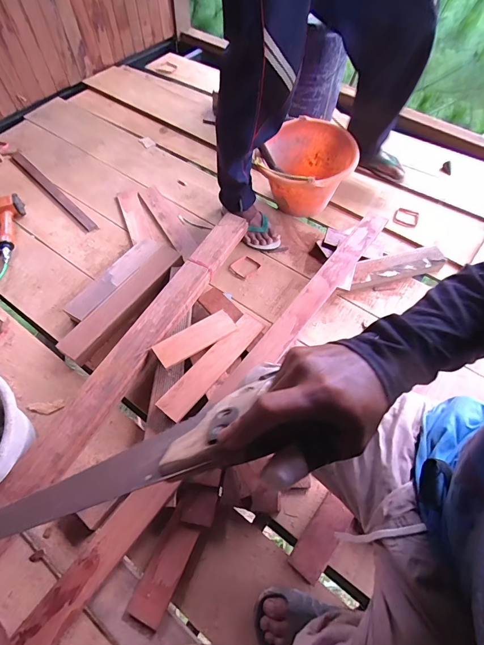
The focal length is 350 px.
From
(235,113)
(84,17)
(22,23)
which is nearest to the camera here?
(235,113)

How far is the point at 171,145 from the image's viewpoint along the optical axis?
1387 millimetres

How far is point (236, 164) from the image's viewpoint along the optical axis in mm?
967

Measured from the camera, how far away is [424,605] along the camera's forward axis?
369 mm

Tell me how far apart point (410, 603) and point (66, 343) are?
83.0cm

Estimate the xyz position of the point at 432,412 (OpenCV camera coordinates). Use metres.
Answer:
(0.290, 0.138, 0.536)

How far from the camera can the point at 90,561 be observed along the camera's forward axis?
0.642 metres

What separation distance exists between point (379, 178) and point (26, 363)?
4.111ft

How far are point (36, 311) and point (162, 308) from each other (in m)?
0.398

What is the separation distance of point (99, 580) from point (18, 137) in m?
1.546

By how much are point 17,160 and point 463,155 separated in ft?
5.744

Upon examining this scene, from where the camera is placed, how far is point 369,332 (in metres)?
0.323

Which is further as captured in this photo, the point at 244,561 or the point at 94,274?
the point at 94,274

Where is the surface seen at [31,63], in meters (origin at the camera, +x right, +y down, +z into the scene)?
(-0.861, -1.058, 1.435)

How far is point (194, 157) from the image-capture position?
4.511 feet

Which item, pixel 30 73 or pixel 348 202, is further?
pixel 30 73

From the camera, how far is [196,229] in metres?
1.154

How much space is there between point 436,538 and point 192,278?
2.361 feet

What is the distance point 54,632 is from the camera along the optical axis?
60.2 centimetres

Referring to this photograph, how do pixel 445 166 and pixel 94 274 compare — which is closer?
pixel 94 274

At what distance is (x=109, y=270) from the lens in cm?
100.1

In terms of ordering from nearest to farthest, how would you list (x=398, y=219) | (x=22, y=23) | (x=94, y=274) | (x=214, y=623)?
1. (x=214, y=623)
2. (x=94, y=274)
3. (x=398, y=219)
4. (x=22, y=23)

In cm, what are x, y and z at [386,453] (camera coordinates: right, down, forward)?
(19.9, 18.0, 48.5)
